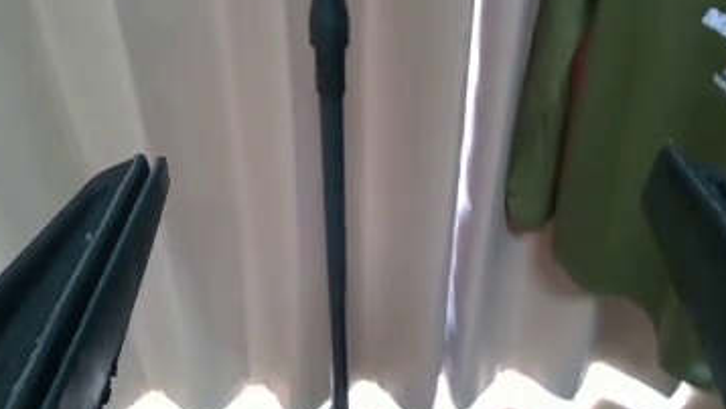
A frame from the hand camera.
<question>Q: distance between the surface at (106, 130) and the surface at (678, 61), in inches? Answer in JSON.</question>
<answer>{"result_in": 25.4}</answer>
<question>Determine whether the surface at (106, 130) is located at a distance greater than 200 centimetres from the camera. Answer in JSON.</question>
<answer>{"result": false}</answer>
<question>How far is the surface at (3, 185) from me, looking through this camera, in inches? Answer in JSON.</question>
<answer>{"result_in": 33.9}</answer>
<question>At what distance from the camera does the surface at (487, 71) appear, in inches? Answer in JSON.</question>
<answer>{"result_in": 30.9}</answer>
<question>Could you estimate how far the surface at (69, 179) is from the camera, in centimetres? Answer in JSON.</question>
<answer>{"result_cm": 88.7}</answer>
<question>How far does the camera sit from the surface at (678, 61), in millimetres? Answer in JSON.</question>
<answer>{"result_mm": 661}</answer>
